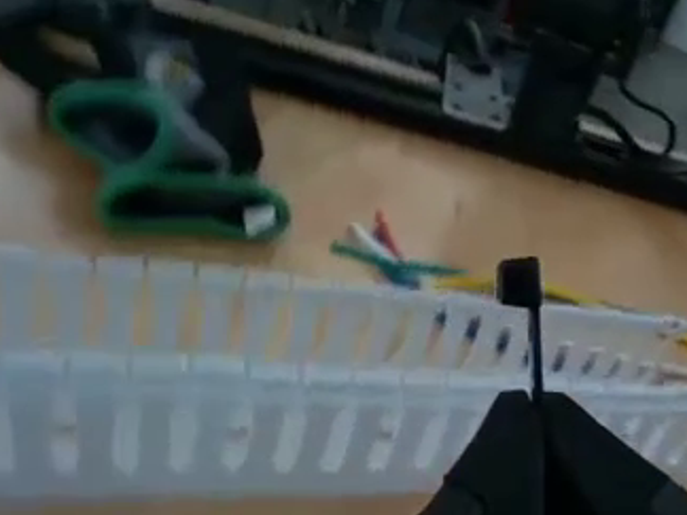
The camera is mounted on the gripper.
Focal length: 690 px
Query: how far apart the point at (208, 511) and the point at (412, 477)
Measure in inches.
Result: 2.4 inches
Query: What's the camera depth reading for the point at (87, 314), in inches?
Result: 8.9 inches
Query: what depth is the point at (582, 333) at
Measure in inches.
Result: 10.3 inches
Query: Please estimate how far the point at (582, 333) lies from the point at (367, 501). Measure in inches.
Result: 4.3 inches
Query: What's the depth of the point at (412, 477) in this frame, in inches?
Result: 8.5 inches
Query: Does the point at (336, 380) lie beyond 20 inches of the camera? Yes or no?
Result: No
